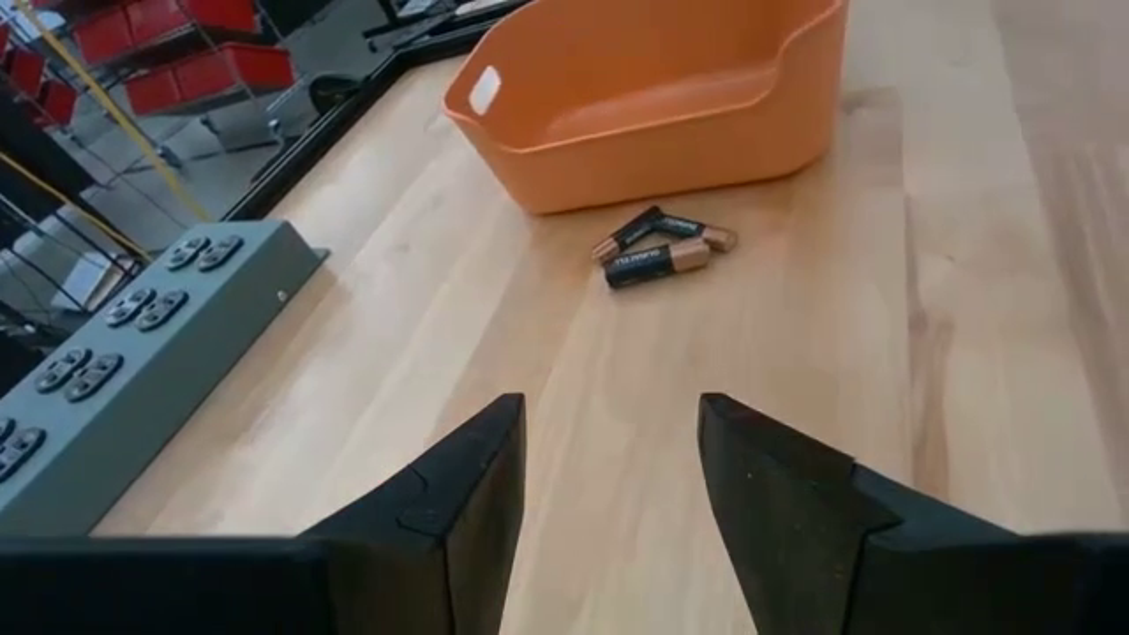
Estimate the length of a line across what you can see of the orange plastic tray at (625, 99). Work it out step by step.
True span ≈ 19.7 cm
Opposite edges: (445, 106), (835, 106)
Apparent span = 835 - 445 = 390 px
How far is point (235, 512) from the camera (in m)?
0.265
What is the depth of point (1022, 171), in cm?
23.6
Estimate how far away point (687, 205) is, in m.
0.299
